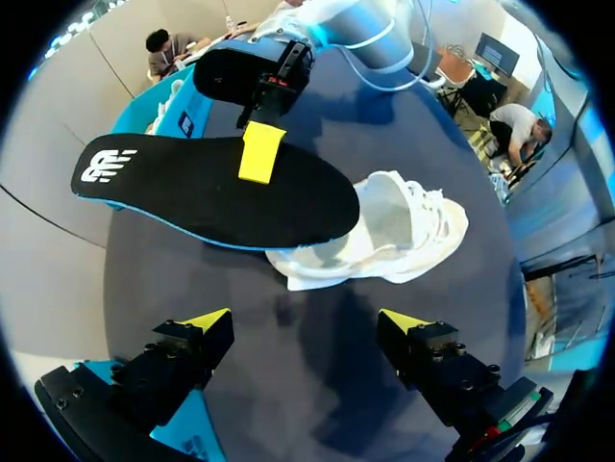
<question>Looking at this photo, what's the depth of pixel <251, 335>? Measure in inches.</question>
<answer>10.5 in.</answer>
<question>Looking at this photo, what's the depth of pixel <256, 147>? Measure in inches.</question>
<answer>4.8 in.</answer>
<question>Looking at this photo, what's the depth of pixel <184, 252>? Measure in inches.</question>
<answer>12.6 in.</answer>
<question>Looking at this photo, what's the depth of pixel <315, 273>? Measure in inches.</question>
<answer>8.1 in.</answer>
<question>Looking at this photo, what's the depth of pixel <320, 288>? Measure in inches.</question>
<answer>10.9 in.</answer>
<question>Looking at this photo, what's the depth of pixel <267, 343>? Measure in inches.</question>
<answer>10.2 in.</answer>
